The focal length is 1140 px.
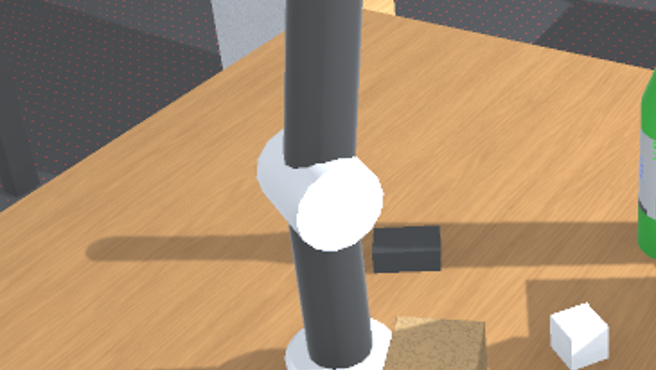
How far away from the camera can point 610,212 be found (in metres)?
1.016

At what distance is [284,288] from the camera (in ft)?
3.212

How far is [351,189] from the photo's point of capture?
2.454ft

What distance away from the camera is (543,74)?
1243 millimetres

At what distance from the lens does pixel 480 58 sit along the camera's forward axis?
1291mm

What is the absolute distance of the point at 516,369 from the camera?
0.865m

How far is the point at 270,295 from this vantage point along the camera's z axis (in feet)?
3.192

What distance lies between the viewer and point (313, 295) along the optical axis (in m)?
0.803
